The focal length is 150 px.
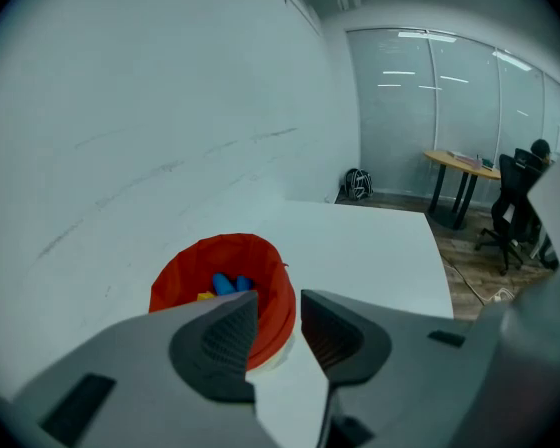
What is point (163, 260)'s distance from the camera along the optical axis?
27.0cm

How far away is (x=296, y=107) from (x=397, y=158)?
1.889 m

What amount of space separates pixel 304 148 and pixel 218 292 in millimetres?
858

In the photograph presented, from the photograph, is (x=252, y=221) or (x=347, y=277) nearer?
(x=347, y=277)

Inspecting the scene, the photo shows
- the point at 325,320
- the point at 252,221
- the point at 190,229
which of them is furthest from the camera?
the point at 252,221

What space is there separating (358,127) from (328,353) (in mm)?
2418

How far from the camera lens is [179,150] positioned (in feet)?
0.865

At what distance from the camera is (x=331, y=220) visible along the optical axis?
20.28 inches

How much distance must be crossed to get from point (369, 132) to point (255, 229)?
85.35 inches

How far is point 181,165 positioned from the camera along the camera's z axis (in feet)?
0.903

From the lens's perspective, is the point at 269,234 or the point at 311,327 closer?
the point at 311,327

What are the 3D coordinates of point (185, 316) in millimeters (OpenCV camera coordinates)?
(-45, 45, 60)

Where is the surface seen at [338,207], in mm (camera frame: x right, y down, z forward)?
(232, -65, 573)

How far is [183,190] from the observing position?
29.2cm

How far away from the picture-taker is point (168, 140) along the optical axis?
9.34 inches

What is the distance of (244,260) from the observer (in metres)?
0.234

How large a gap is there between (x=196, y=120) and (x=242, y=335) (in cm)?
40.4

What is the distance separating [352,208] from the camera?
1.807ft

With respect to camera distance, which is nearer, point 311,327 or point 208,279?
point 311,327

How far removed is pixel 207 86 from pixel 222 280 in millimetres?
449

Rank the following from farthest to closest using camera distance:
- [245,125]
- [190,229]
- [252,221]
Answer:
1. [252,221]
2. [245,125]
3. [190,229]

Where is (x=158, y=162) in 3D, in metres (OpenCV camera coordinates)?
(-0.237, -0.119, 0.232)

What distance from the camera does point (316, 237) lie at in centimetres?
46.1
